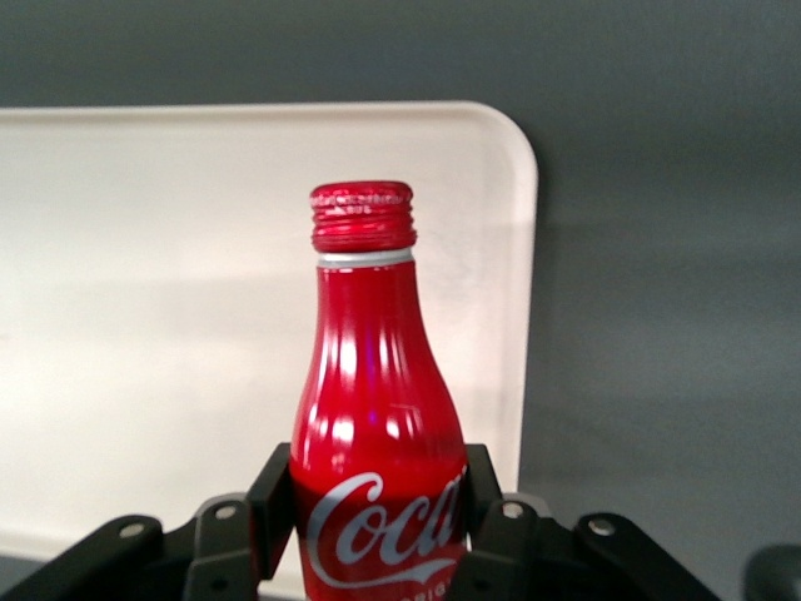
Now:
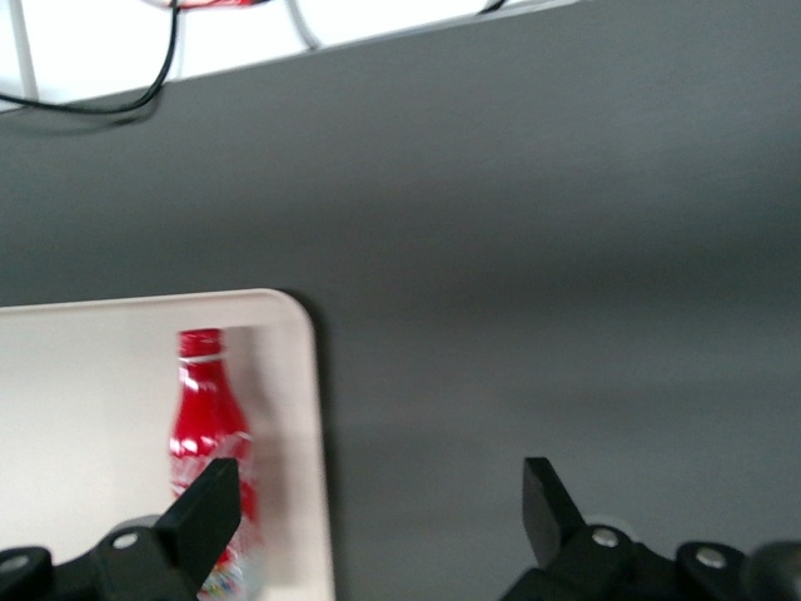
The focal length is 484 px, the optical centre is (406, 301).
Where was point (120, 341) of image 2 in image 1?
[246, 175]
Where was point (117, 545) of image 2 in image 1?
on the gripper
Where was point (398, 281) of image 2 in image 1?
[678, 114]
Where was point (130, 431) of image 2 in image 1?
[253, 303]
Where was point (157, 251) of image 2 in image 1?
[307, 43]
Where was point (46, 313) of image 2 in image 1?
[143, 129]
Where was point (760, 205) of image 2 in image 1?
out of view
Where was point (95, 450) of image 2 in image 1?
[204, 323]
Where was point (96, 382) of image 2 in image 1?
[210, 232]
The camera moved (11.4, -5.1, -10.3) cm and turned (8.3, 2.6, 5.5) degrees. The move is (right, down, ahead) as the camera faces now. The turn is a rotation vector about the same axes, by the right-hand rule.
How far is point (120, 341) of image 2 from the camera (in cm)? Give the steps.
In image 1: (246, 175)
Lens distortion: small
Without the rotation = (246, 175) rotated by (-8.3, -2.6, -5.5) degrees = (218, 263)
Shift in x = 218 − 120 = 98 px
Pixels from centre = 218 − 406 = -188 px
Depth = (focal length × move right − pixels from centre × move ahead) ÷ shift = (484 × 11.4 − (-188) × (-10.3)) ÷ 98 = (5517.6 − 1936.4) ÷ 98 = 3581.2 ÷ 98 = 36.5 cm
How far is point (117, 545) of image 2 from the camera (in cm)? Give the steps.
In image 1: it moves with the camera, so can't triangulate
Depth ≈ 9.5 cm
